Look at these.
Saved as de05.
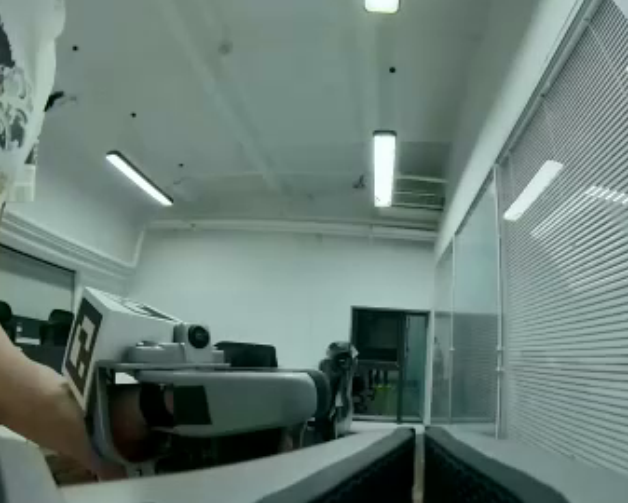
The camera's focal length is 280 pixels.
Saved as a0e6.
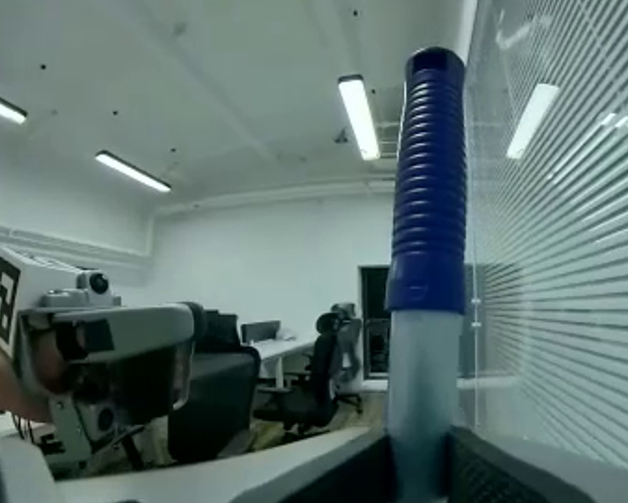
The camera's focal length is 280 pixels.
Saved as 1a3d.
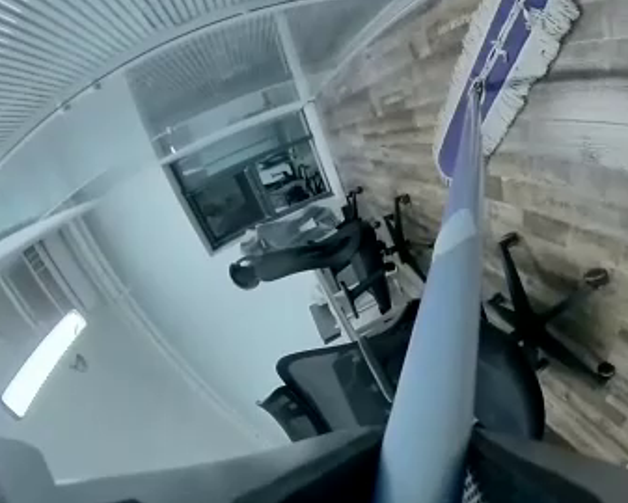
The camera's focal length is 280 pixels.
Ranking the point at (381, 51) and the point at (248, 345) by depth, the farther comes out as the point at (248, 345).
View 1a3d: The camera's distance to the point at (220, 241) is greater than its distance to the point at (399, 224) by 2.0 metres.
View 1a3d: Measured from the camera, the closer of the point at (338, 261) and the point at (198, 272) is the point at (338, 261).
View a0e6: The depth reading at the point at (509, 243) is 0.7 metres.
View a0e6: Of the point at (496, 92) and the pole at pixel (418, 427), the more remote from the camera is the point at (496, 92).
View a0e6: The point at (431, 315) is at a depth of 0.1 metres.
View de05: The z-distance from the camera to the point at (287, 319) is 4.3 metres.
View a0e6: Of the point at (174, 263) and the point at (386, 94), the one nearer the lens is the point at (386, 94).
